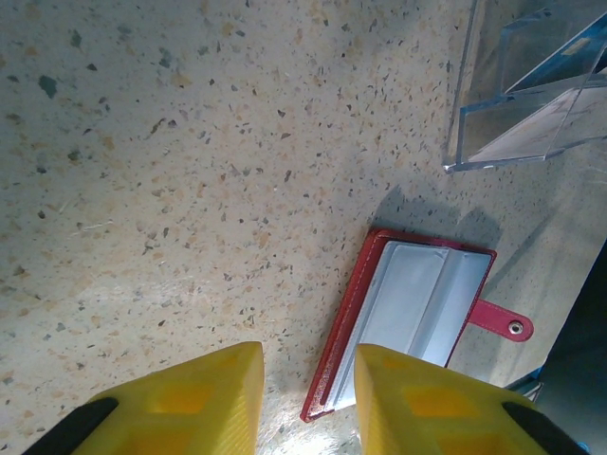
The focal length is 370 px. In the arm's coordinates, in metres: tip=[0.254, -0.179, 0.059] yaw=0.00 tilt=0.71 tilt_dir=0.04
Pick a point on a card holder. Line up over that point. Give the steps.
Card holder: pixel (417, 299)
Where the gripper would land: (215, 279)
Gap right in the picture ≈ 0.109 m
Gap up in the picture ≈ -0.053 m
Picture right, in the arm's axes = (cos(yaw), sin(yaw)) = (cos(0.00), sin(0.00)) = (1.000, 0.000)
Picture up, in the arm's axes = (-sin(yaw), cos(yaw)) = (0.000, 1.000)
Move = gap right * picture right + gap up * picture up = 0.109 * (1.000, 0.000) + (-0.053) * (0.000, 1.000) = (0.109, -0.053) m
Target = tip + move = (0.254, -0.179) + (0.109, -0.053) = (0.363, -0.232) m
Length of the move = sqrt(0.109^2 + (-0.053)^2) = 0.121 m
Lined up before the move (within 0.02 m)? 0.121 >= 0.02, so no
